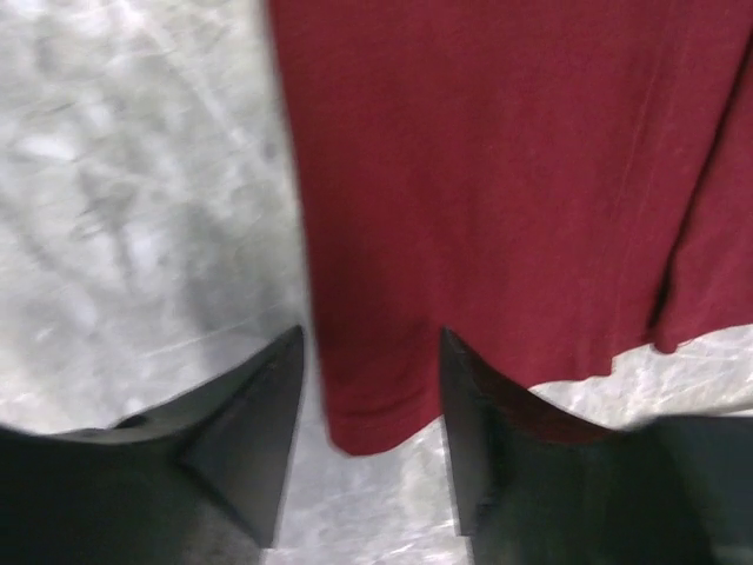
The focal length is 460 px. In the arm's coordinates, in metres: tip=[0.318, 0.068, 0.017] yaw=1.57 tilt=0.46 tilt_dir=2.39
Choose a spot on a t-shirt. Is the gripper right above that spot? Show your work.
T-shirt: pixel (526, 171)
Going straight down, the gripper lands at: (364, 327)
Error right in the picture ≈ 0.054 m
Error up in the picture ≈ 0.047 m
Picture right, in the arm's axes = (cos(yaw), sin(yaw)) = (cos(1.57), sin(1.57)) = (0.001, 1.000)
Picture up, in the arm's axes = (-sin(yaw), cos(yaw)) = (-1.000, 0.001)
Move = error right · picture right + error up · picture up = 0.054 · (0.001, 1.000) + 0.047 · (-1.000, 0.001) = (-0.047, 0.054) m
New position = tip + move = (0.318, 0.068) + (-0.047, 0.054) = (0.271, 0.122) m
Length of the move = √((-0.047)² + 0.054²) = 0.072 m
Lined up (within 0.02 m)? 0.072 ≥ 0.02, so no
